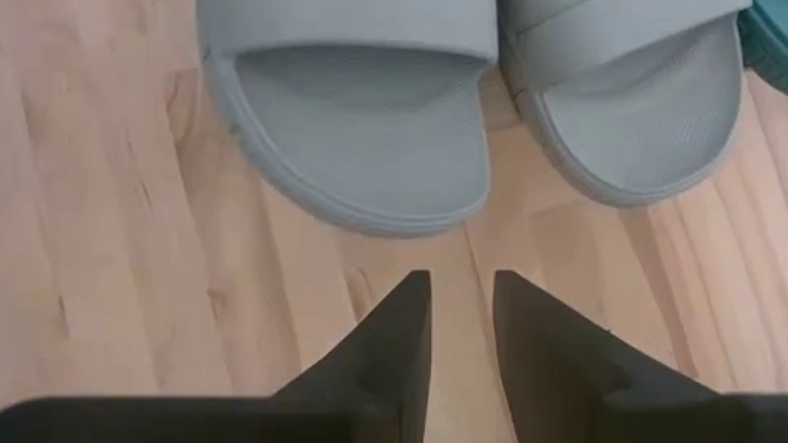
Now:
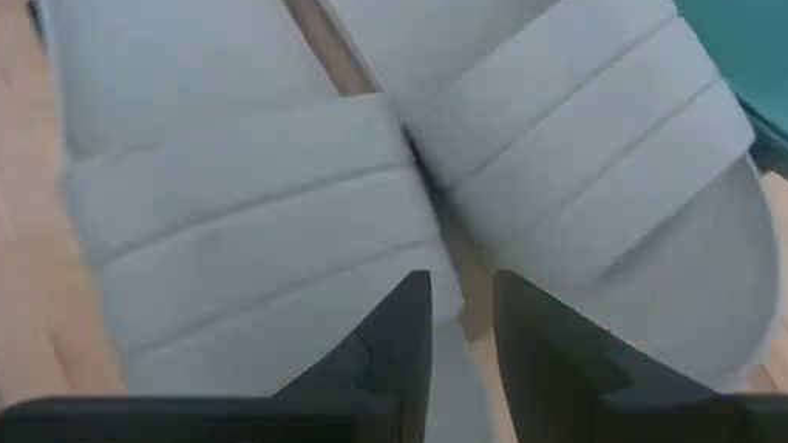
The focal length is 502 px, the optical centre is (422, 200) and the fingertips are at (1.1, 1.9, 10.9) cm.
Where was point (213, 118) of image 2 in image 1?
out of view
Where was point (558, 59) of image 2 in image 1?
out of view
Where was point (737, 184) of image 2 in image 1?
[724, 53]
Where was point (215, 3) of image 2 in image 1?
out of view
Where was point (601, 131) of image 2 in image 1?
out of view
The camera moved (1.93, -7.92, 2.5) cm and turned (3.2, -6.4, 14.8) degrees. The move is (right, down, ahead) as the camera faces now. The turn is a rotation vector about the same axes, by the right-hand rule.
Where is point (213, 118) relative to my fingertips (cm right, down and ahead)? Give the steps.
Same point in image 1: out of view, so can't triangulate
Depth ≈ 17.3 cm
Right of the camera = (x - centre x) × depth / focal length = (213 - 422) × 17.3 / 502 = -7.2 cm
Down from the camera = (y - centre y) × depth / focal length = (118 - 200) × 17.3 / 502 = -2.8 cm
Offset = (right, down, depth) - fingertips = (-7.2, -2.8, 17.3) - (1.1, 1.9, 10.9) = (-8.3, -4.7, 6.4) cm
Is that point where the fingertips would close? no
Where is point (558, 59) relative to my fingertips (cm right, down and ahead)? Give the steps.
Same point in image 1: out of view, so can't triangulate
Depth ≈ 14.6 cm
Right of the camera = (x - centre x) × depth / focal length = (558 - 422) × 14.6 / 502 = 4.0 cm
Down from the camera = (y - centre y) × depth / focal length = (59 - 200) × 14.6 / 502 = -4.1 cm
Offset = (right, down, depth) - fingertips = (4.0, -4.1, 14.6) - (1.1, 1.9, 10.9) = (2.9, -6.0, 3.7) cm
Is that point where the fingertips would close? no
